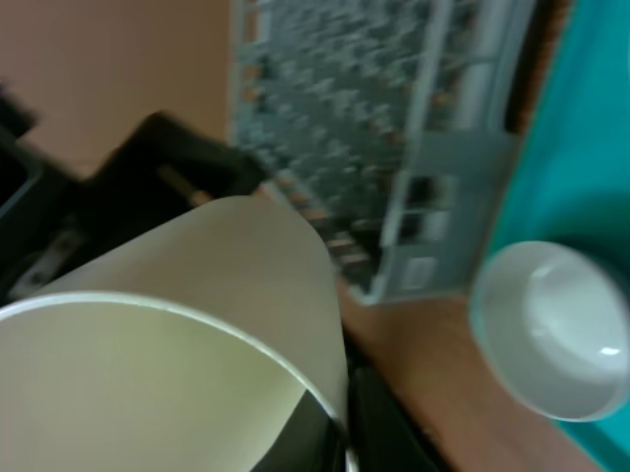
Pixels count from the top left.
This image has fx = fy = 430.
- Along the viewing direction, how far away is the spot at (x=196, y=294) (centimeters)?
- It's roughly 7.4 cm from the lens.
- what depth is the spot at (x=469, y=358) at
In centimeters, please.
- The camera is 40.3 cm from the spot at (x=469, y=358).
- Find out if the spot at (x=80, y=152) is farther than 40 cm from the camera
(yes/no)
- Yes
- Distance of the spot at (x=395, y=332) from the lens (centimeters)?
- About 51.6 cm from the camera.
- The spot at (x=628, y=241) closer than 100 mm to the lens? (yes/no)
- No
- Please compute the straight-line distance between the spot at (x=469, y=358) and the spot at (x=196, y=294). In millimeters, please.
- Approximately 386 mm.
